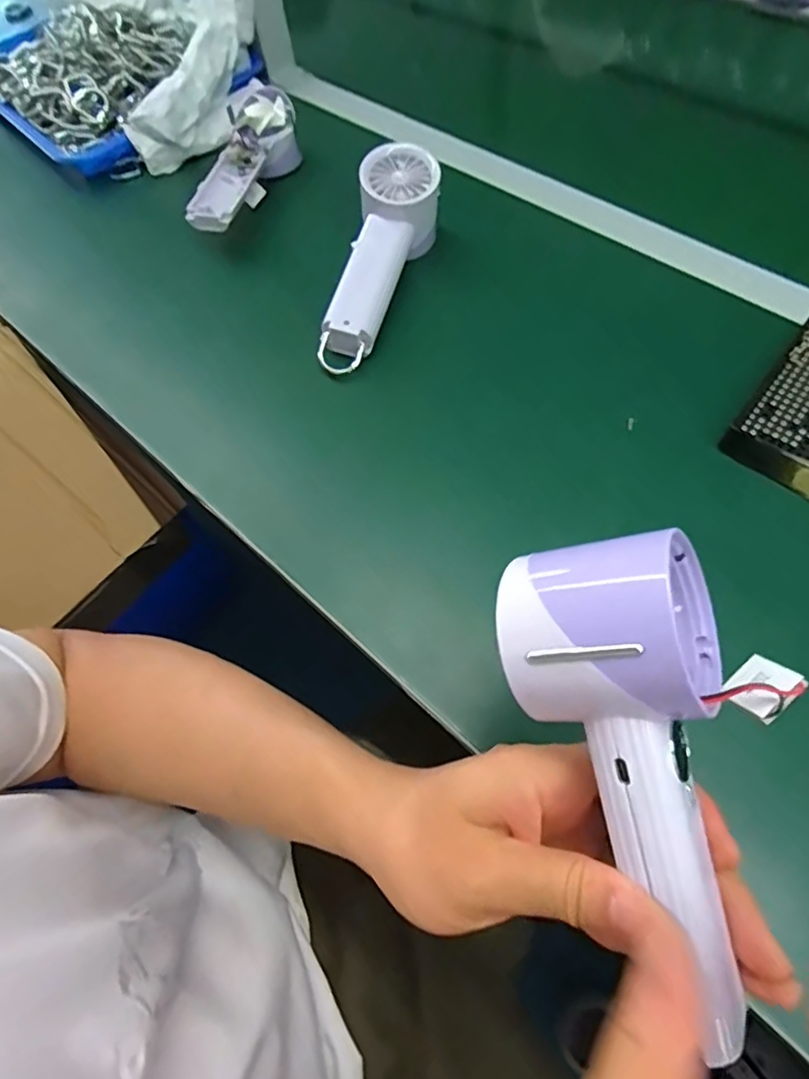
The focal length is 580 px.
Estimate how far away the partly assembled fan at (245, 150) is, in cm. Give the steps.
Endpoints: (282, 90), (209, 232)
Real span: about 14.7 cm
Span in pixels = sqrt((282 - 209)^2 + (232 - 90)^2) = 160 px
Distance from the camera = focal length * real span / span in pixels = 580 * 14.7 / 160 = 53.3 cm
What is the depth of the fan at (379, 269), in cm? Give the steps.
Endpoints: (405, 142), (349, 375)
Real span: about 19.2 cm
Span in pixels = sqrt((405 - 349)^2 + (375 - 142)^2) = 240 px
Distance from the camera = focal length * real span / span in pixels = 580 * 19.2 / 240 = 46.4 cm
